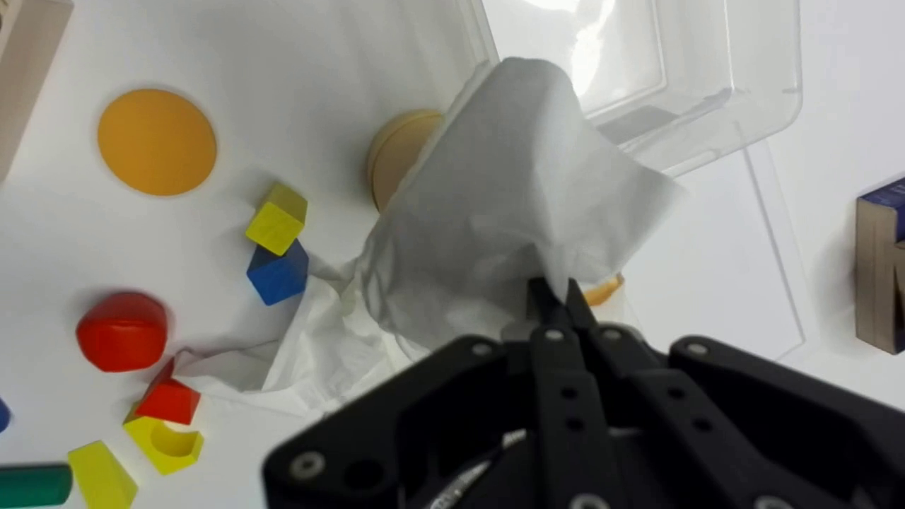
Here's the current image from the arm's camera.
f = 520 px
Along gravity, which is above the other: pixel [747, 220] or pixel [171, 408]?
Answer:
pixel [171, 408]
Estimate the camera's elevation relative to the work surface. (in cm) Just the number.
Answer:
40.5
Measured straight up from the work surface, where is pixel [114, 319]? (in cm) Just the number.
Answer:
3.9
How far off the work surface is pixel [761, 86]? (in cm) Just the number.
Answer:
7.2
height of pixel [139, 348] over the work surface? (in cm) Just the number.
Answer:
3.8
